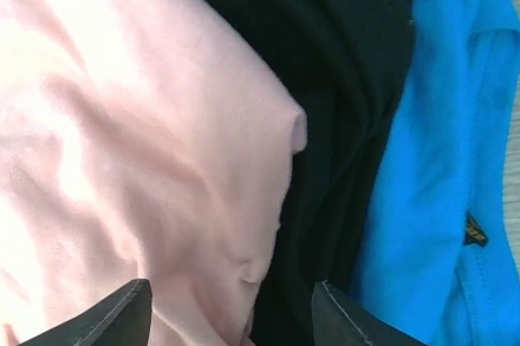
Is there more horizontal room between the pink cloth near column 75, row 134 and the right edge of the photo than between it and the left edge?
=> Yes
From the middle of the image, which direction, right or left, should a sideways sweep go so that it meets the pink cloth near column 75, row 134 on its way to the border?
=> Left
